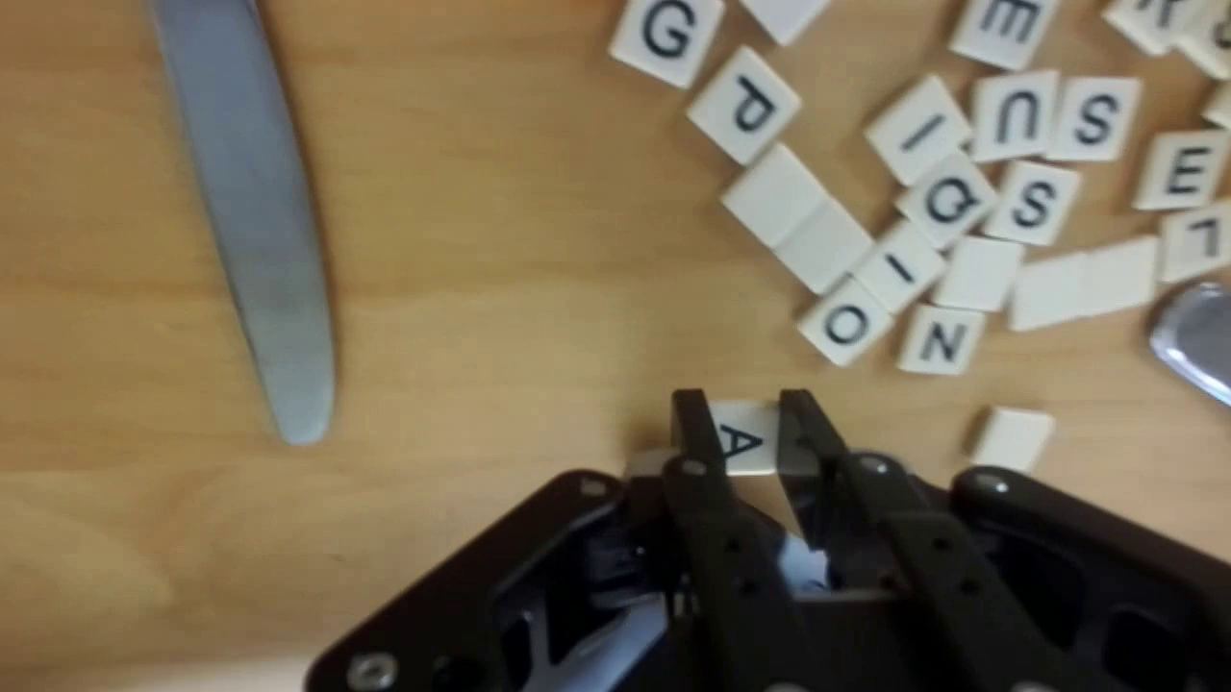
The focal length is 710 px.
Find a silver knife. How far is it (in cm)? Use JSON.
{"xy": [260, 240], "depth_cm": 15.9}
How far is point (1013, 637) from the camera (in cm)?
7.7
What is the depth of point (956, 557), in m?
0.095
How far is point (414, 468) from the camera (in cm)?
19.4
